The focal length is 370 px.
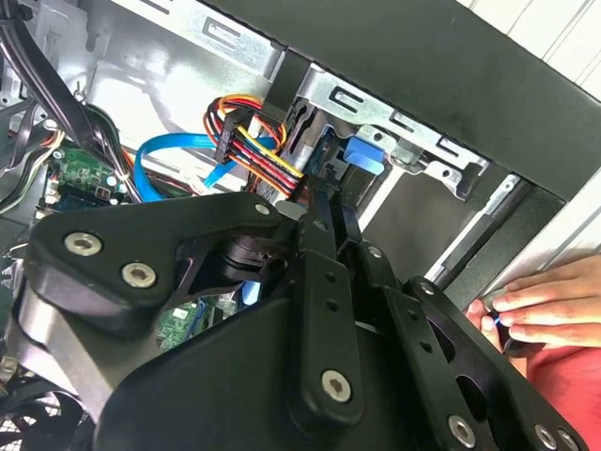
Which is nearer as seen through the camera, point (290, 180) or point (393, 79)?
point (393, 79)

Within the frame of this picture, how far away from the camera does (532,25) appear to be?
11.09 inches

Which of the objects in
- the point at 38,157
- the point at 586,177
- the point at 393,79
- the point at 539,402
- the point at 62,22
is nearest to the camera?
the point at 539,402

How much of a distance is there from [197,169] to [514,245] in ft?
0.814

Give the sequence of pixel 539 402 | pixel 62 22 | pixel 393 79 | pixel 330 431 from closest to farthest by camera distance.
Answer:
pixel 330 431, pixel 539 402, pixel 393 79, pixel 62 22

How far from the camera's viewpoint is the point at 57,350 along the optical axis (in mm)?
68

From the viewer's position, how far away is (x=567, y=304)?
14.08 inches

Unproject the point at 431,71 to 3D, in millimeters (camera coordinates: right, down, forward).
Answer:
(45, -51, 125)

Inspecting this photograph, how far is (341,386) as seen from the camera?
0.207 ft

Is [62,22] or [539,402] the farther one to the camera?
[62,22]

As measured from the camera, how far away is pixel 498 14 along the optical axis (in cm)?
27.6

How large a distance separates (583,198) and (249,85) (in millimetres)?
338

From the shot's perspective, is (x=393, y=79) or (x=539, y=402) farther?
(x=393, y=79)

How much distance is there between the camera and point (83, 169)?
296mm

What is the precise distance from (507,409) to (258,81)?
266 mm

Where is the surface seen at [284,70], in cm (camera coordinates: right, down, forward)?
(-0.5, -5.2, 12.6)

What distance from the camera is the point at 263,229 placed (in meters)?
0.112

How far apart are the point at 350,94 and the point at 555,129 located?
0.078 metres

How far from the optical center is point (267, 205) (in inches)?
4.65

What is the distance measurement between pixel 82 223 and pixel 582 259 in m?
0.471

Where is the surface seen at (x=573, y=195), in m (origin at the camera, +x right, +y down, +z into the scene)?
(0.113, -0.011, 0.152)

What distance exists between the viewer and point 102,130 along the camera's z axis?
0.225 metres

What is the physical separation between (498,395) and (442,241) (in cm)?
10.4
